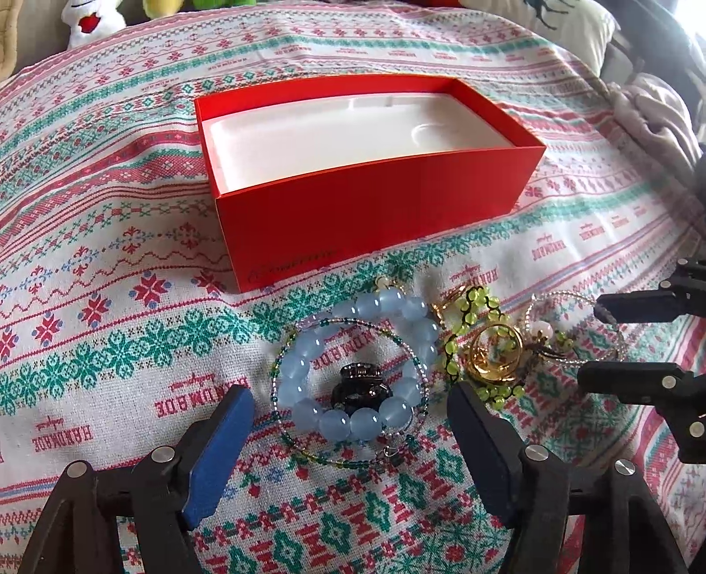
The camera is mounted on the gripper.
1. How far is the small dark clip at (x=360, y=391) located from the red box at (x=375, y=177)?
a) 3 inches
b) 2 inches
a)
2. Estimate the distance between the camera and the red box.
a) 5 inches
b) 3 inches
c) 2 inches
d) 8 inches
a)
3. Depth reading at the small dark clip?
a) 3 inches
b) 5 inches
b)
